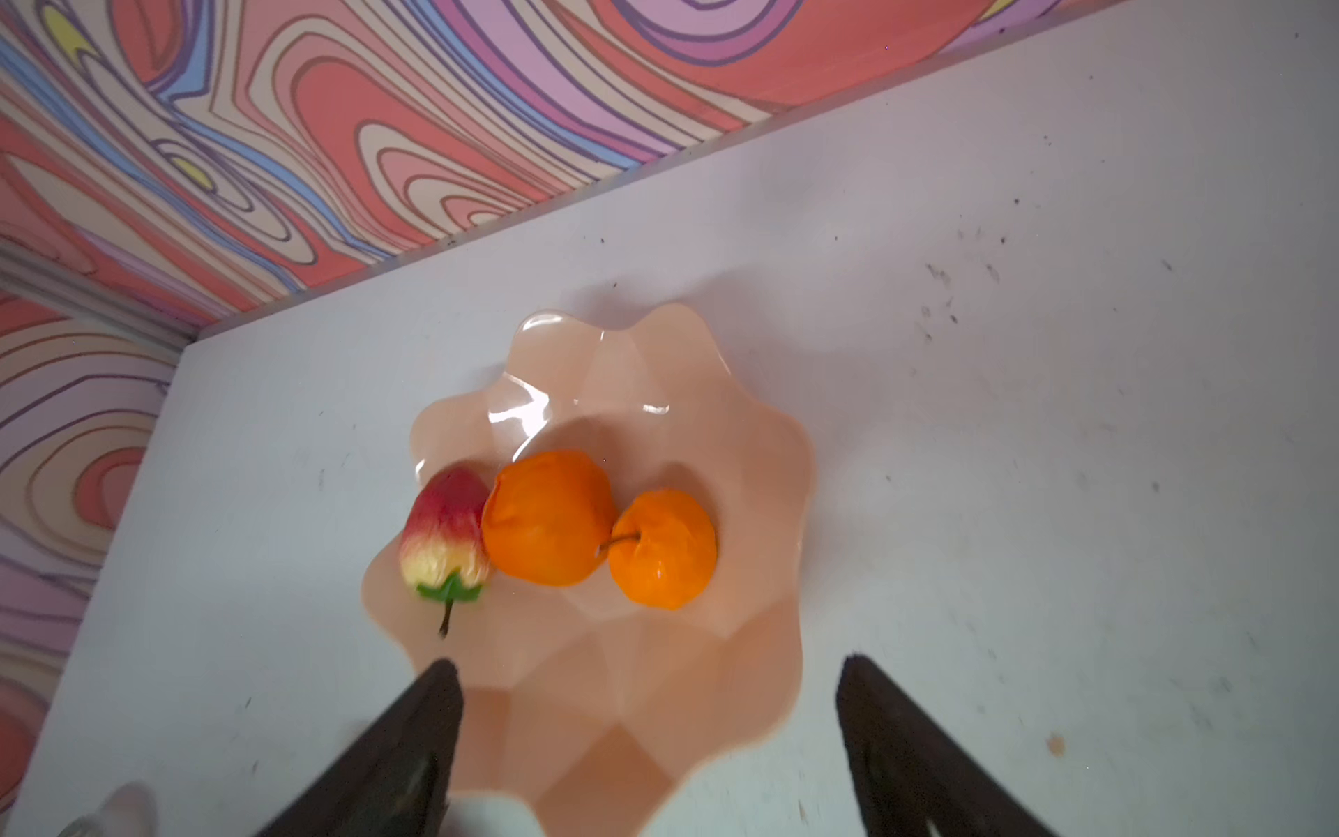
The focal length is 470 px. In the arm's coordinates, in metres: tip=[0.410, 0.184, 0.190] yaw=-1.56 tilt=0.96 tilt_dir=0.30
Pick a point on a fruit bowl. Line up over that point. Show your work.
Fruit bowl: at (611, 690)
Going straight down, the gripper lands at: (750, 663)
Error right in the picture ≈ -0.080 m
Error up in the picture ≈ -0.012 m
Picture right, in the arm's axes = (cos(yaw), sin(yaw)) = (cos(-1.56), sin(-1.56)) = (0.011, -1.000)
Picture up, in the arm's axes = (-sin(yaw), cos(yaw)) = (1.000, 0.011)
Move = error right × picture right + error up × picture up = -0.080 × (0.011, -1.000) + (-0.012) × (1.000, 0.011) = (-0.013, 0.080) m
Goal = tip + move = (0.410, 0.184) + (-0.013, 0.080) = (0.397, 0.264) m
Length of the move = √((-0.013)² + 0.080²) = 0.081 m
Lined up to begin with (within 0.02 m)? 0.081 ≥ 0.02, so no
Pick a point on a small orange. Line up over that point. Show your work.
Small orange: at (662, 545)
Going straight down, the gripper lands at: (750, 663)
Error right in the picture ≈ -0.037 m
Error up in the picture ≈ 0.050 m
Picture right, in the arm's axes = (cos(yaw), sin(yaw)) = (cos(-1.56), sin(-1.56)) = (0.011, -1.000)
Picture up, in the arm's axes = (-sin(yaw), cos(yaw)) = (1.000, 0.011)
Move = error right × picture right + error up × picture up = -0.037 × (0.011, -1.000) + 0.050 × (1.000, 0.011) = (0.050, 0.038) m
Goal = tip + move = (0.410, 0.184) + (0.050, 0.038) = (0.460, 0.222) m
Length of the move = √(0.050² + 0.038²) = 0.063 m
Lined up to begin with (within 0.02 m)? 0.063 ≥ 0.02, so no
